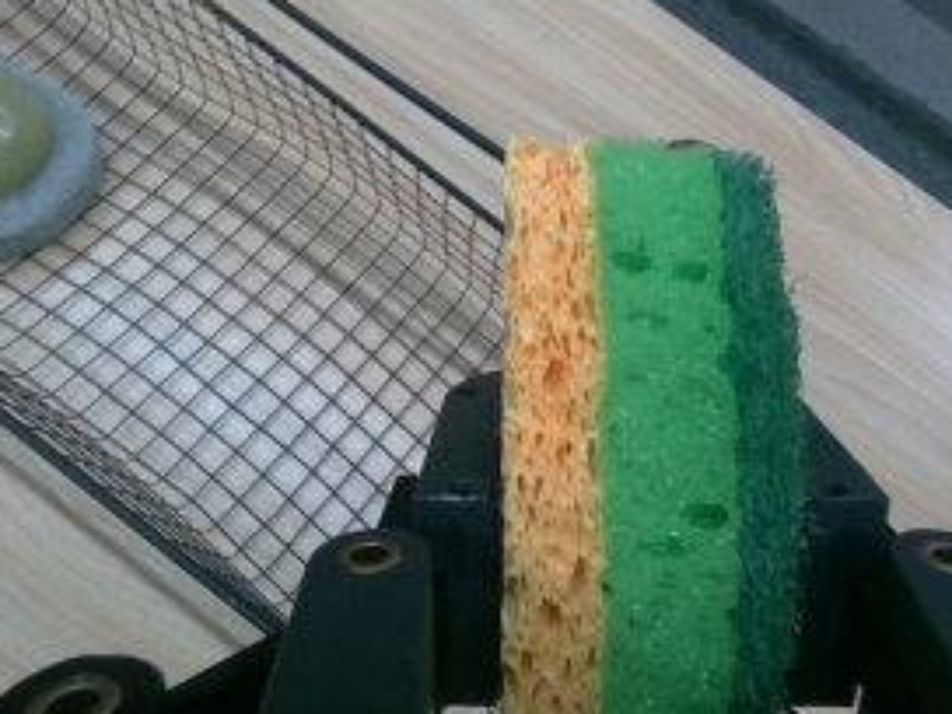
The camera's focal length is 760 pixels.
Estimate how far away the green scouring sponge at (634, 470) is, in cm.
6.7
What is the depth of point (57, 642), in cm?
25.7
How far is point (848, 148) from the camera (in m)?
0.407
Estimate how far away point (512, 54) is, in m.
0.387
